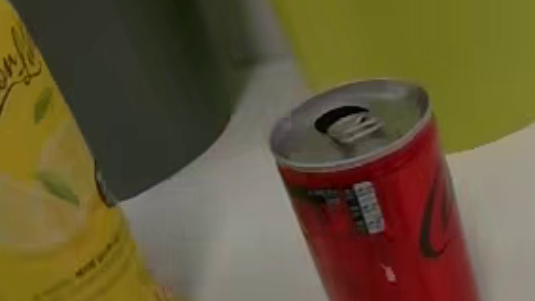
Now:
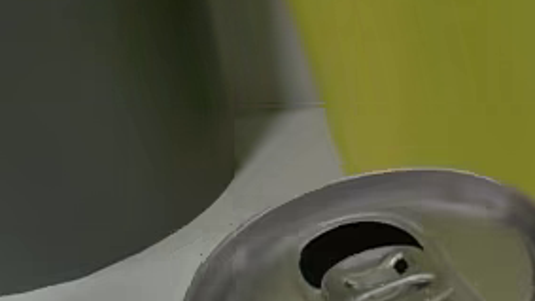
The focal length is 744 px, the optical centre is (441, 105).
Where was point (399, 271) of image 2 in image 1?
[362, 121]
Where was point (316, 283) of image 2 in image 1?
[324, 131]
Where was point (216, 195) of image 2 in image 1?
[220, 132]
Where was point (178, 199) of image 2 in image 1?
[195, 136]
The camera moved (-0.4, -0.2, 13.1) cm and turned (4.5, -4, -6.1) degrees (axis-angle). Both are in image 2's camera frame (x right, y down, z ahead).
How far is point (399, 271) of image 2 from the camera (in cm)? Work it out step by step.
In image 1: (362, 121)
Lens distortion: small
With the camera's turn undone = (362, 121) rotated by (-4.5, 4, 6.1) degrees = (410, 174)
Disparity in y = 174 - 271 = -97 px
Pixels from centre = 174 - 105 = 69 px
Depth = (focal length * move down - pixels from centre * move ahead) / disparity = (744 * (-0.2) - 69 * 13.1) / (-97) = (-148.8 - 903.9) / (-97) = -1052.7 / (-97) = 10.9 cm
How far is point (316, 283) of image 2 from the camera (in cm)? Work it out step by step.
In image 1: (324, 131)
Lens distortion: small
With the camera's turn undone = (324, 131) rotated by (-4.5, 4, 6.1) degrees = (371, 179)
Disparity in y = 179 - 283 = -104 px
Pixels from centre = 179 - 105 = 74 px
Depth = (focal length * move down - pixels from centre * move ahead) / disparity = (744 * (-0.2) - 74 * 13.1) / (-104) = (-148.8 - 969.4) / (-104) = -1118.2 / (-104) = 10.8 cm
